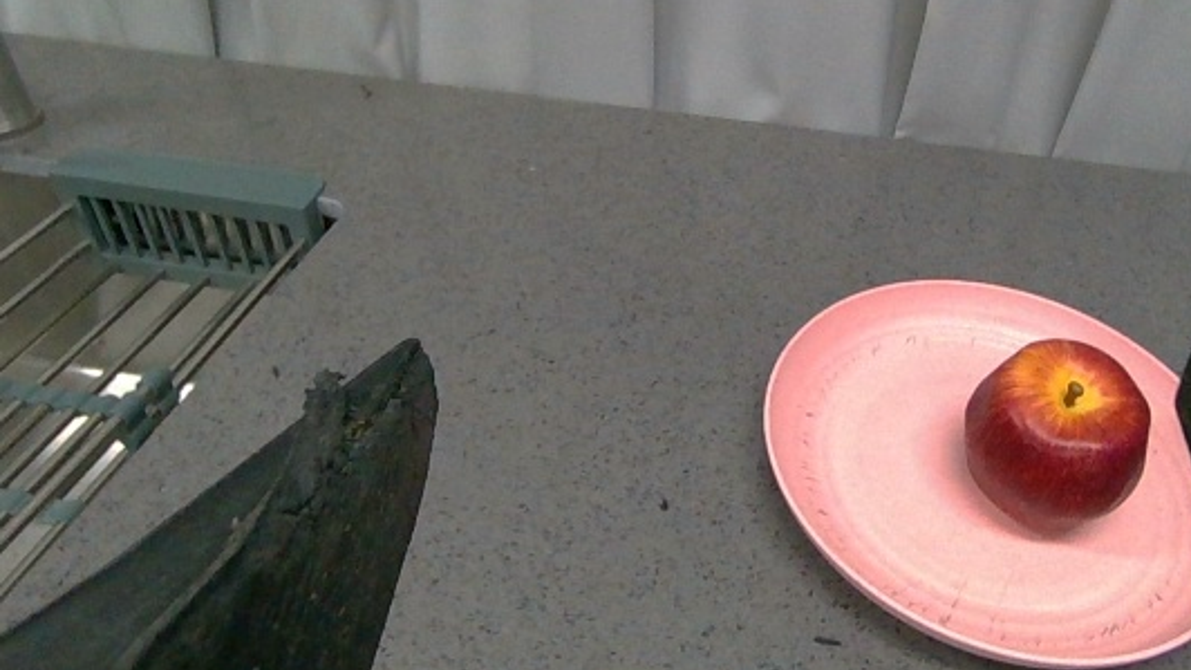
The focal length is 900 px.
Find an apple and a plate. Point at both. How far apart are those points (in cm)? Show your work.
Apple: at (1057, 422), depth ≈ 37.8 cm
Plate: at (874, 382), depth ≈ 48.5 cm
Offset across the image ≈ 5.9 cm
Depth offset = 48.5 − 37.8 = 10.7 cm
Straight-line distance = √(offset across the image² + depth offset²) = √(5.9² + 10.7²) = 12.2 cm
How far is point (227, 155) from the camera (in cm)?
66.1
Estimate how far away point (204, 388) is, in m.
0.470
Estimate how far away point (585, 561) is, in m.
0.393
